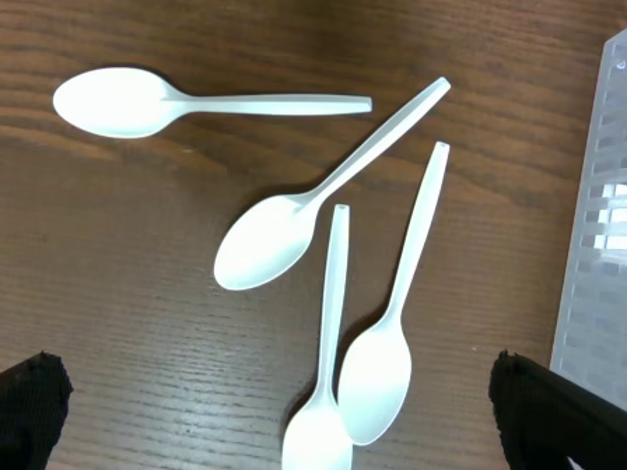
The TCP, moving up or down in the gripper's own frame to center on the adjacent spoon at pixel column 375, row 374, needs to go 11.2 cm down.
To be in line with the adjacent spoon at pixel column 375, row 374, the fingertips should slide 5.5 cm to the right.
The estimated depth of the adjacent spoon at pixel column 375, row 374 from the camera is 24.6 cm.
